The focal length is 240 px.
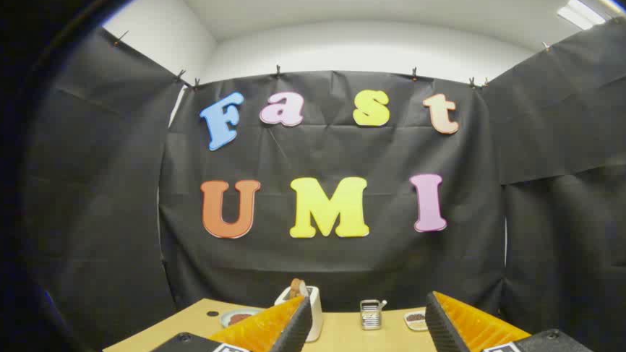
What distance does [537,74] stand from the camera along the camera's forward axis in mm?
654

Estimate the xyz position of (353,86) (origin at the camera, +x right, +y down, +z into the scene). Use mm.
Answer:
(196, -587, 1245)

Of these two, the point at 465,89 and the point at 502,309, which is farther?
the point at 465,89

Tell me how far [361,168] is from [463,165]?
52.1 centimetres

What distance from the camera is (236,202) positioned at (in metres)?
1.12

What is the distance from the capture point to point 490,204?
909 millimetres

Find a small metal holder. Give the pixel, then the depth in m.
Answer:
[371,314], 0.663 m

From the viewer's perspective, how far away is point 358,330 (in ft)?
2.07

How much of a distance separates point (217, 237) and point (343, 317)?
72.2 centimetres

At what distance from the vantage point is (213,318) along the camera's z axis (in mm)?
731

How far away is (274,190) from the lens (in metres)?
1.10

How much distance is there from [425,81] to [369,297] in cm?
138.5

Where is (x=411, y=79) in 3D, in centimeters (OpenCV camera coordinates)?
(53.9, -68.1, 122.2)

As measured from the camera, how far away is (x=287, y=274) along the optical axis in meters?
0.97

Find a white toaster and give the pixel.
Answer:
(311,310)

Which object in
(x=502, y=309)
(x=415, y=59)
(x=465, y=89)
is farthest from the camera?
(x=415, y=59)

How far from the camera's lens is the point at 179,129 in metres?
1.30

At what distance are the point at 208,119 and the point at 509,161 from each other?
168.2 cm

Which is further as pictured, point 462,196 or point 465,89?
point 465,89
